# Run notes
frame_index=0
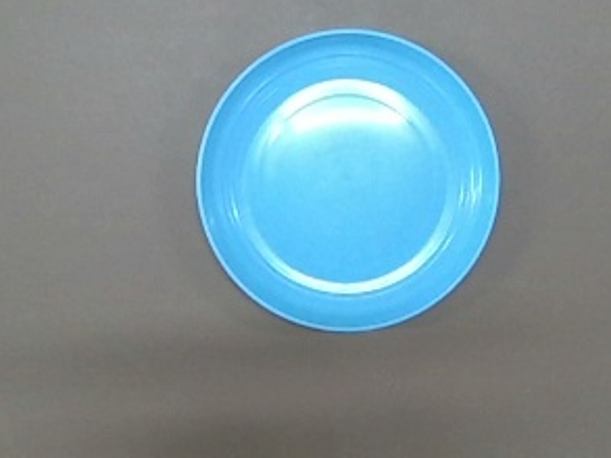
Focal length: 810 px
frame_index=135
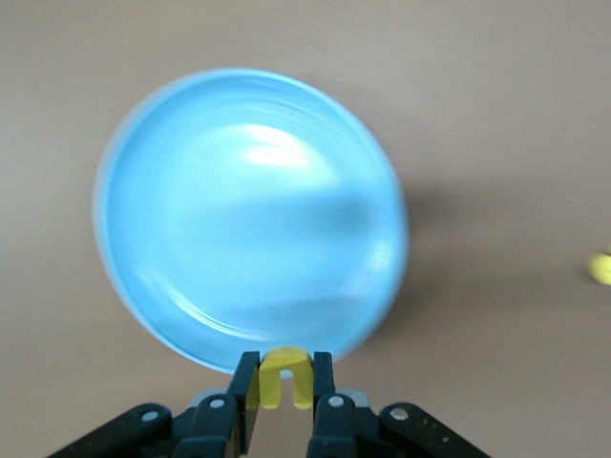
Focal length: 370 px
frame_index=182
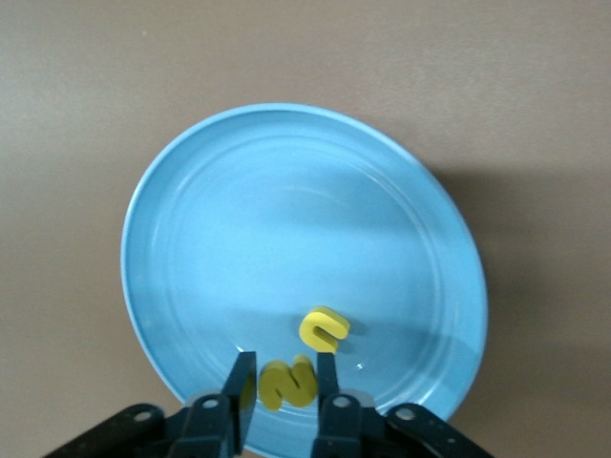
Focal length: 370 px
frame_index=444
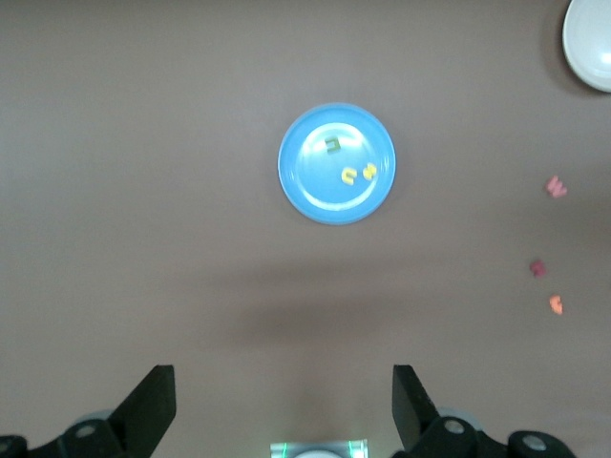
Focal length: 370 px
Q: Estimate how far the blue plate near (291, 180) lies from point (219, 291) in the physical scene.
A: approx. 24.4 centimeters
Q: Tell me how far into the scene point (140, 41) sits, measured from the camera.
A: approx. 61.6 centimeters
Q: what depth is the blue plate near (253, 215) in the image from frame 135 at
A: approx. 24.4 centimeters
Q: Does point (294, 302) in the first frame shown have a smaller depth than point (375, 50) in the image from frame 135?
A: no
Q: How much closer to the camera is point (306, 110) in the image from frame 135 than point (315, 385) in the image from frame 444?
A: 49.7 centimeters
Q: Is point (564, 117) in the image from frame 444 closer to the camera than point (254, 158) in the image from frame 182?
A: no
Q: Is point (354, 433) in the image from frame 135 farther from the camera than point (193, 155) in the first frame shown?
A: no
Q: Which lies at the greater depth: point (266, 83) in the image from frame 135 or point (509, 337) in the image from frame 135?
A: point (509, 337) in the image from frame 135
